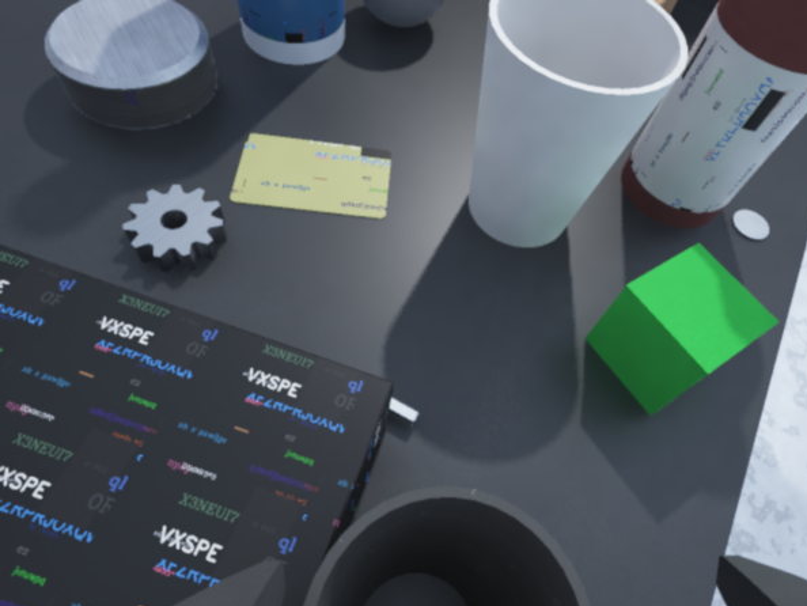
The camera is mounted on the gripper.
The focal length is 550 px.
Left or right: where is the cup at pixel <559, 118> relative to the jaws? right
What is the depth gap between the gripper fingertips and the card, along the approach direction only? 23.9 cm
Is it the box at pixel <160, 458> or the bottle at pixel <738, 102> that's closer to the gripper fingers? the box
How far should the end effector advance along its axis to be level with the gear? 19.6 cm
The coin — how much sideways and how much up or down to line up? right: 18.5 cm; up: 4.7 cm
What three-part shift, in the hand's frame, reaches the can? left: 17.8 cm; up: 13.6 cm; forward: 23.1 cm
